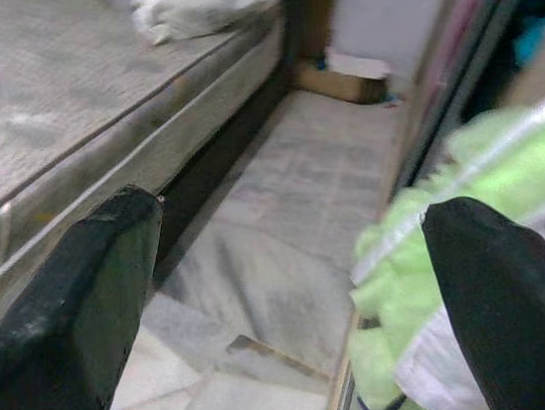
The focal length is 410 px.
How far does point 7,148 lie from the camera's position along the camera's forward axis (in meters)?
0.631

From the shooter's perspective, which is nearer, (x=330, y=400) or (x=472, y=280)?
(x=472, y=280)

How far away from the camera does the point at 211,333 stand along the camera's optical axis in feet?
2.942

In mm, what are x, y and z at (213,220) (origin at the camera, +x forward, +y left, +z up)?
(1130, 163, -42)

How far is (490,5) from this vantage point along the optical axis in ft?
2.615

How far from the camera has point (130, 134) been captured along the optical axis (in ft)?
2.375

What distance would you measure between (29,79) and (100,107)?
0.181 meters

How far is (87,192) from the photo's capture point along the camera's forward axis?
652mm

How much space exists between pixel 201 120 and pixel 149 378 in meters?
0.559

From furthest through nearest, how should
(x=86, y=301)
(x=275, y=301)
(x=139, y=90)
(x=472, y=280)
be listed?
(x=275, y=301) → (x=139, y=90) → (x=472, y=280) → (x=86, y=301)

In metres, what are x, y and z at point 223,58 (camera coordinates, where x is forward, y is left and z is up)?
(0.991, 0.120, 0.356)

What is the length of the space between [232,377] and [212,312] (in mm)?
151

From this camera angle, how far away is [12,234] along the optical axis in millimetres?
548

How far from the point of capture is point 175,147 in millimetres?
870

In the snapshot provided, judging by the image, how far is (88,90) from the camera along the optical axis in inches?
30.64

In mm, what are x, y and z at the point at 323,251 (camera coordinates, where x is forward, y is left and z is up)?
(1093, -132, -122)

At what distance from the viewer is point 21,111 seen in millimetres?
706

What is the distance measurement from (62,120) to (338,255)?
721 millimetres

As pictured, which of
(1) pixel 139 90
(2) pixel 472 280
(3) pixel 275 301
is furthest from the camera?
(3) pixel 275 301

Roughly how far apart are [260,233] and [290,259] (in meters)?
0.114

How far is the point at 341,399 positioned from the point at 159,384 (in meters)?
0.353

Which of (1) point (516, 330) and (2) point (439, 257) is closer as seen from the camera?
(1) point (516, 330)

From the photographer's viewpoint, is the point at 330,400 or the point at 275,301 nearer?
the point at 330,400
